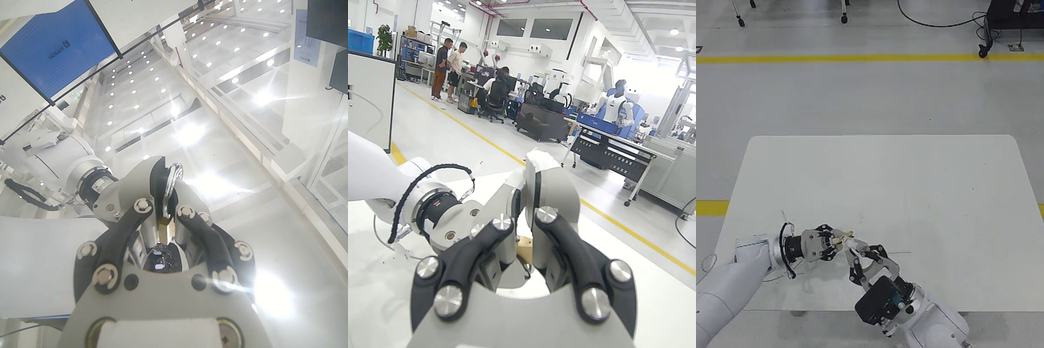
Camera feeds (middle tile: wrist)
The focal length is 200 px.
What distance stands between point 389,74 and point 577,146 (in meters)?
2.56

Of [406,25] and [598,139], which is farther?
[406,25]

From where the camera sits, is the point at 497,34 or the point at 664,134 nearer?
the point at 664,134

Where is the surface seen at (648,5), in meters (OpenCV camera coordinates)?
(2.720, -3.585, 3.904)

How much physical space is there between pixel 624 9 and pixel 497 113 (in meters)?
3.58

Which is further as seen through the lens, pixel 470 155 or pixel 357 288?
pixel 470 155

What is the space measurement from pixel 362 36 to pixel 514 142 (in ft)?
8.82

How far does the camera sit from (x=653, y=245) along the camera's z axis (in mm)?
1910

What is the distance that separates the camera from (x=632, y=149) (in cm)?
272.2

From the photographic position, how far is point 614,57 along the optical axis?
19.121 ft

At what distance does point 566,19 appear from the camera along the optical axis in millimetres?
5511

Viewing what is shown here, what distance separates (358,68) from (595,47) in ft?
19.90

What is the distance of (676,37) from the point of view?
4619 millimetres

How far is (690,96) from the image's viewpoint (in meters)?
2.61

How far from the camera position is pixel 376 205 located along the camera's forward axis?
28.3 cm

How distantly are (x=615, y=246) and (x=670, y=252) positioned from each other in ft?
6.02

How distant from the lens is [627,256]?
0.54 meters

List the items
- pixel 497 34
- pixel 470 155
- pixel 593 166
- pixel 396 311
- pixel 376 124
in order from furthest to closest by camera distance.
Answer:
pixel 497 34
pixel 593 166
pixel 470 155
pixel 376 124
pixel 396 311

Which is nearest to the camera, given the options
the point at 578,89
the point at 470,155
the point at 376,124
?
the point at 376,124

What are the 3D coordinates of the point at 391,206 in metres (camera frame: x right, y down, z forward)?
(-0.191, 0.049, 0.284)

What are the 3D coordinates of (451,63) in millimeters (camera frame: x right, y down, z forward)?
(-1677, -2677, 4584)

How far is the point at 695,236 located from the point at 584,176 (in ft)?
4.97

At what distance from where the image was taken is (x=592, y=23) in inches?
201.59
